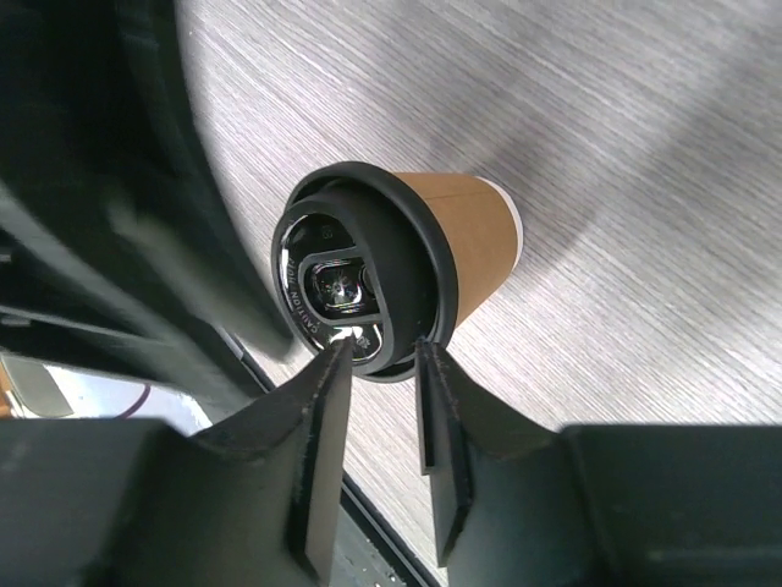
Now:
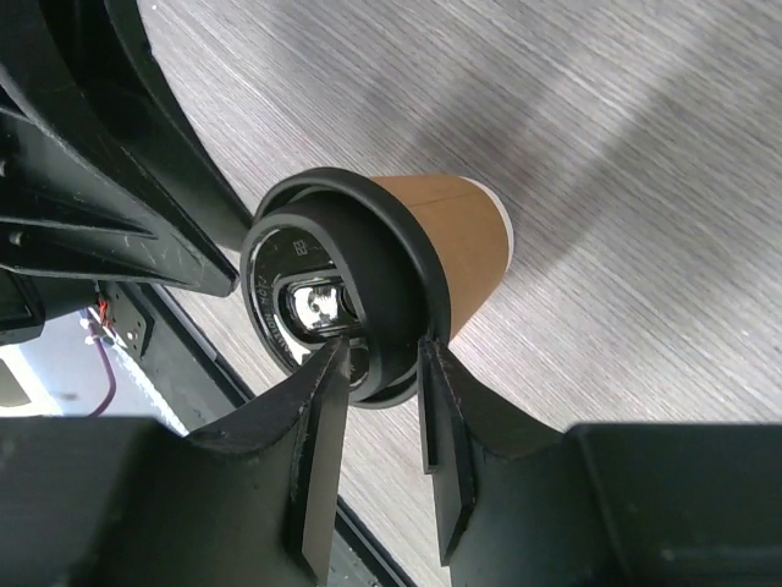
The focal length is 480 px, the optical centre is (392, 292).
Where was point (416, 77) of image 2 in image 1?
[418, 79]
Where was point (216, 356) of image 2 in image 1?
[243, 355]
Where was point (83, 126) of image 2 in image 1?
moved
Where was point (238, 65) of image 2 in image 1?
[263, 78]
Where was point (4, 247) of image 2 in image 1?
moved
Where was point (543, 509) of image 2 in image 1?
on the gripper
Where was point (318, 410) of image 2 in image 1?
on the gripper
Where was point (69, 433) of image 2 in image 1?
on the gripper
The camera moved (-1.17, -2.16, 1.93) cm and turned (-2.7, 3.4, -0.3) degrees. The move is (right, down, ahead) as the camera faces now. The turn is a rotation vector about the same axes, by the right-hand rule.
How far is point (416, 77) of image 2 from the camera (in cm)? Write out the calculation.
Match in image 1: (418, 79)
Lens distortion: small
Without the rotation = (418, 79) rotated by (2.7, -3.4, 0.3) degrees = (391, 52)
Shift in x = 391 − 416 = -25 px
Pixels from centre = 391 − 392 = -1 px
Depth = (focal length × move right − pixels from centre × move ahead) / shift = (480 × (-1.17) − (-1) × 1.93) / (-25) = (-561.6 − (-1.93)) / (-25) = -559.67 / (-25) = 22.4 cm
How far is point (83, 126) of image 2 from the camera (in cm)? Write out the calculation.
Match in image 1: it moved, so can't triangulate
Depth ≈ 13.7 cm
